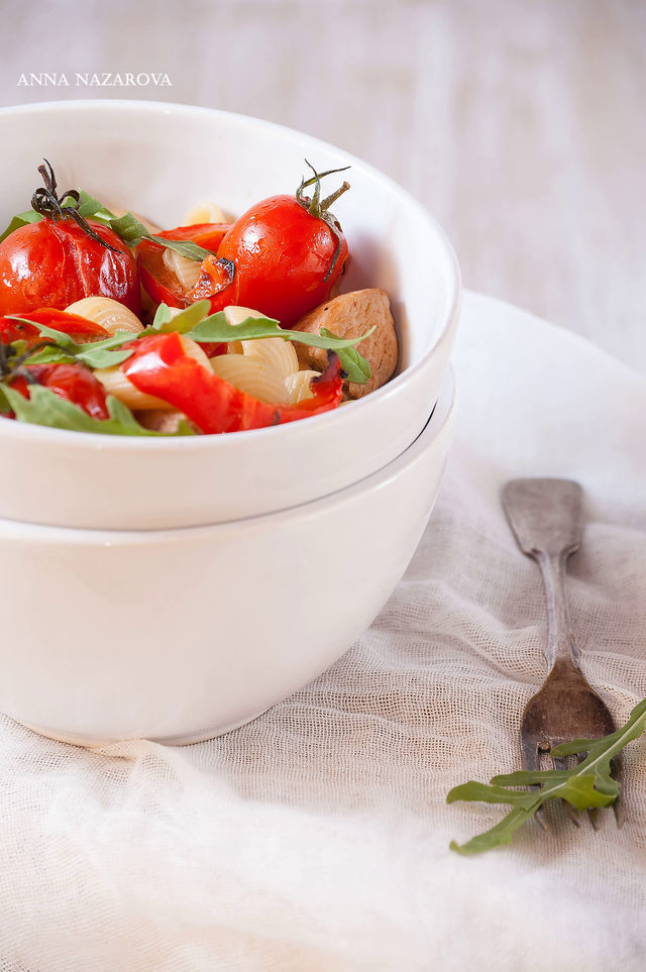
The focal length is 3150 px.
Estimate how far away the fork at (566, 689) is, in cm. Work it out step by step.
Endpoints: (515, 481), (539, 770)
Real size ≈ 7.7 cm
Size in the image = √((539 − 515)² + (770 − 481)²) = 290 px
Depth = focal length × real size ÷ size in the image = 3150 × 7.7 ÷ 290 = 83.6 cm
